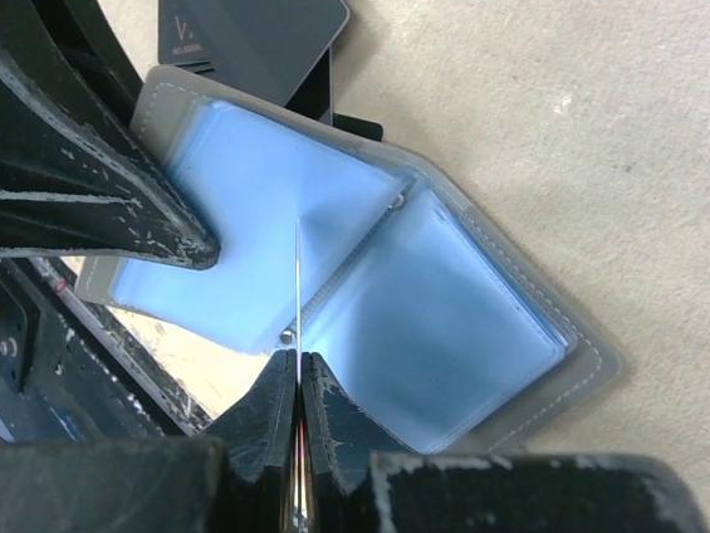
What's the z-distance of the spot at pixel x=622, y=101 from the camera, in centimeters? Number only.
14.1
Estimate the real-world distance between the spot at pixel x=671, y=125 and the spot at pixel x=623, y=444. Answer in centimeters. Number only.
8.1
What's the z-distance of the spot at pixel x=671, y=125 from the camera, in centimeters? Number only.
13.5
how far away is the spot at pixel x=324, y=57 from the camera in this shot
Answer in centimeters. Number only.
18.9
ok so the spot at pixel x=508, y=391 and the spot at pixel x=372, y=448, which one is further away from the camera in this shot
spot at pixel x=508, y=391
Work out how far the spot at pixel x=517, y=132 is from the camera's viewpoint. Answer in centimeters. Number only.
15.6
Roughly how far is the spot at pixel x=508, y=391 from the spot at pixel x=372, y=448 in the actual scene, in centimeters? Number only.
8.6
